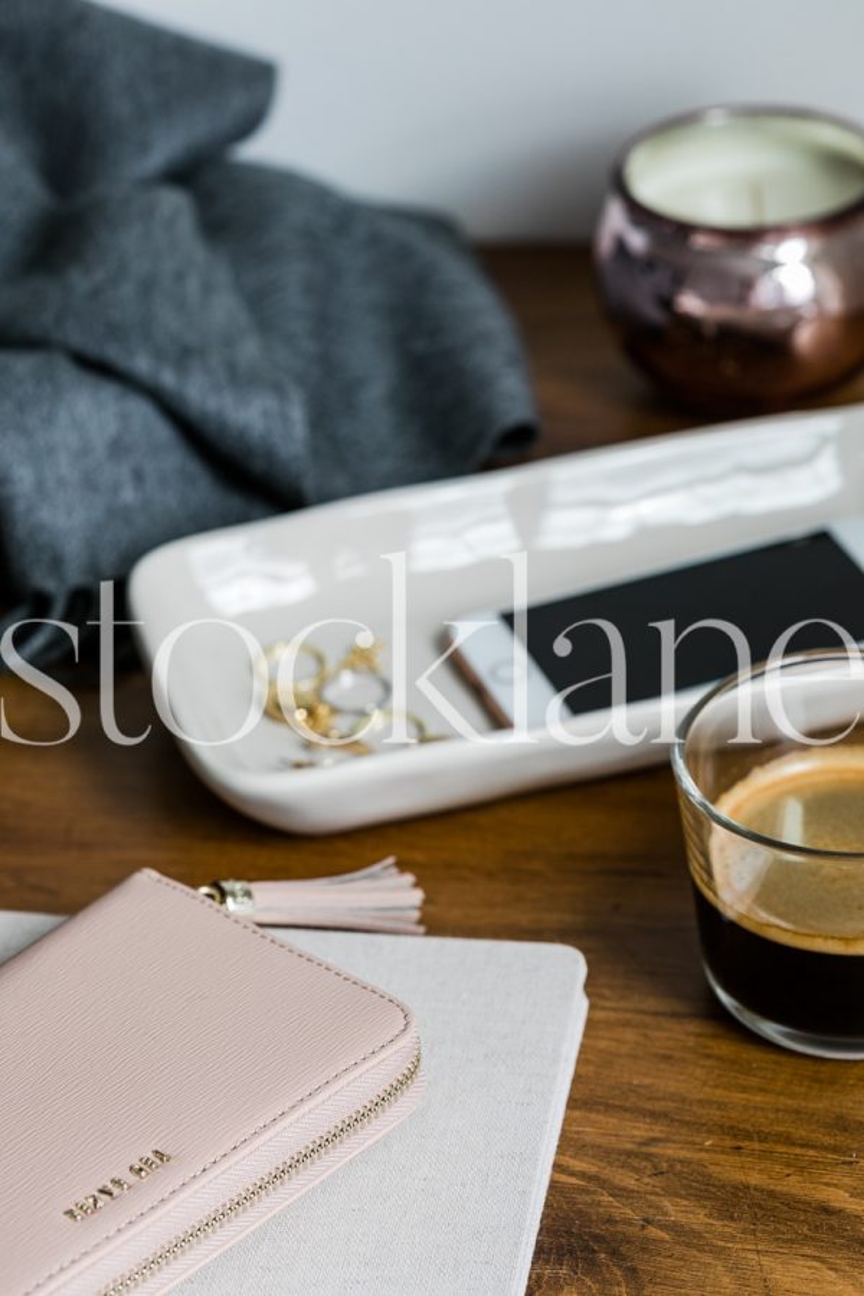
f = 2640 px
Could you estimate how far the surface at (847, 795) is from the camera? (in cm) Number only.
74
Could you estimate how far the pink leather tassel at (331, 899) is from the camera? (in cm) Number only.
78
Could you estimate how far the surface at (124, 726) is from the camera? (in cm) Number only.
89
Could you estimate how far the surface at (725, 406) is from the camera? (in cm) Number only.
102
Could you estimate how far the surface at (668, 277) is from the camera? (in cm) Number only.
97
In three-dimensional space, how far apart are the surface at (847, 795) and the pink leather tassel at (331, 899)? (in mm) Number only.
155
